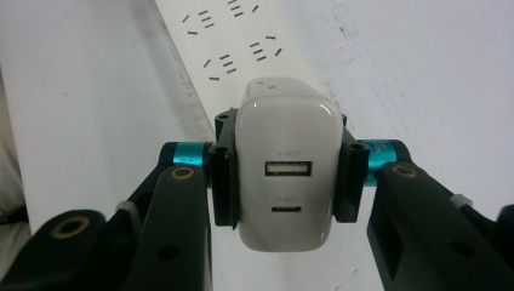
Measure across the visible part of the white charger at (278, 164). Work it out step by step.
Physical span ≈ 3.2 cm
Edge pixels: (238, 164), (337, 164)
Span in the image = 337 - 238 = 99 px
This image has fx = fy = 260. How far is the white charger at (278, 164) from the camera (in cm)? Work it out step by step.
Depth = focal length * physical span / span in the image = 260 * 3.2 / 99 = 8.4 cm
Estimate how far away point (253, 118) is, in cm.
7.9
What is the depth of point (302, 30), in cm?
24.2
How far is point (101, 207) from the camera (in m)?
0.203
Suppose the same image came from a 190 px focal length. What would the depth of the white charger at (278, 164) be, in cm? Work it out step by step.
Depth = focal length * physical span / span in the image = 190 * 3.2 / 99 = 6.1 cm
